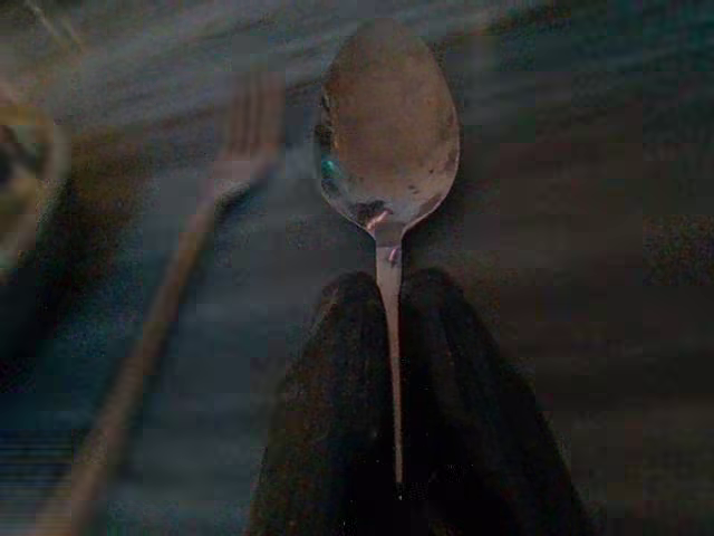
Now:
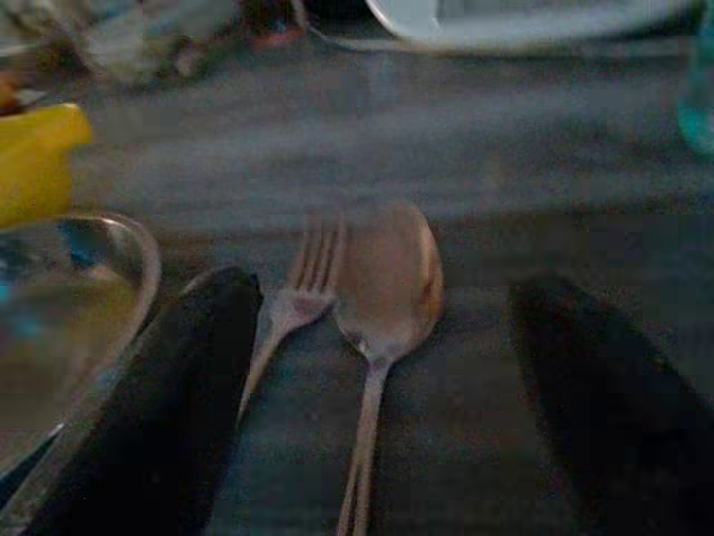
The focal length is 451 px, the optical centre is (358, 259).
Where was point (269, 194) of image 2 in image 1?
[201, 70]
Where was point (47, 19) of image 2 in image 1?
out of view
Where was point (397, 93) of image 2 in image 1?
out of view
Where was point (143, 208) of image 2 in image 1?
[72, 112]
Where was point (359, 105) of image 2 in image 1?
out of view
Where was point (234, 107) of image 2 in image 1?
out of view
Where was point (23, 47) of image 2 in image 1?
out of view
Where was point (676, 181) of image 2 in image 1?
out of view
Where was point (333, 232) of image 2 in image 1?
[269, 93]
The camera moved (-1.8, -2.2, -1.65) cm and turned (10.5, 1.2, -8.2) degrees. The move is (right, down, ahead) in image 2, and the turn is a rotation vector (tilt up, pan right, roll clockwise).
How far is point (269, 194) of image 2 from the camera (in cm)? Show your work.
In image 1: (201, 70)
Lens distortion: small
Corrected for the turn = (201, 70) rotated by (-10.5, -1.2, 8.2) degrees = (222, 141)
Disparity in y = 141 - 194 = -53 px
Pixels from centre = 141 - 259 = -118 px
Depth = (focal length * move down - pixels from centre * move ahead) / disparity = (451 * (-2.2) - (-118) * (-1.65)) / (-53) = (-992.2 - 194.7) / (-53) = -1186.9 / (-53) = 22.4 cm
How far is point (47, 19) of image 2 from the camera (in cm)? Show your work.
In image 1: out of view, so can't triangulate
Estimated depth ~ 50.3 cm
